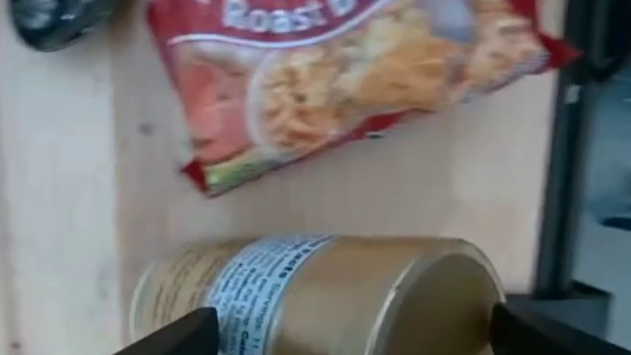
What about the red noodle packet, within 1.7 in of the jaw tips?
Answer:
no
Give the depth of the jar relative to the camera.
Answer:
3.5 in
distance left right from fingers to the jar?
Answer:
0.2 in to the left
